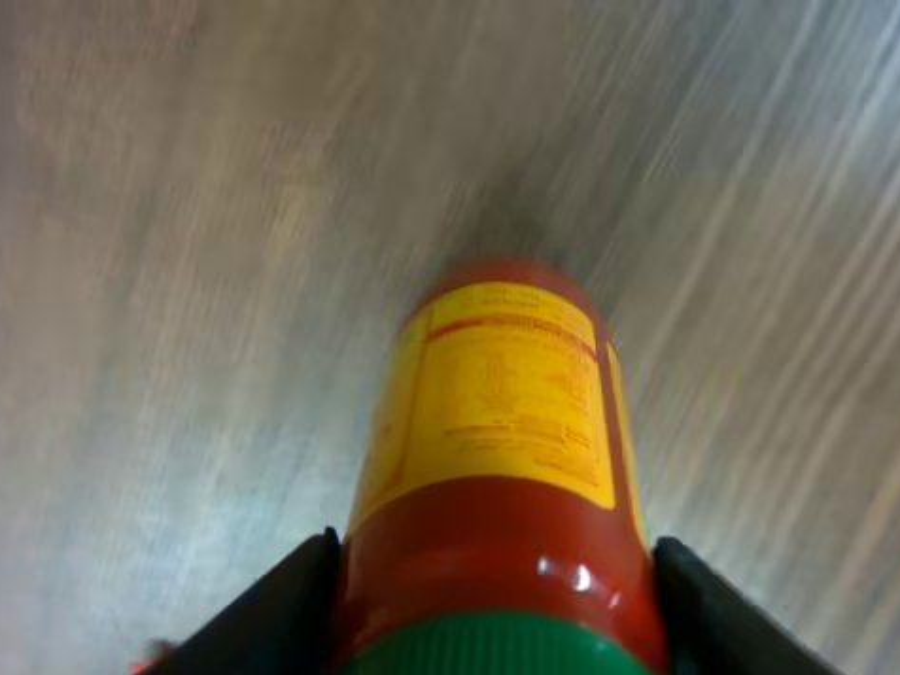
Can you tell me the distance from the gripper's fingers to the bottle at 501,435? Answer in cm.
2.3 cm.
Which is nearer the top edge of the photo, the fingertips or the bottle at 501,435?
The bottle at 501,435.
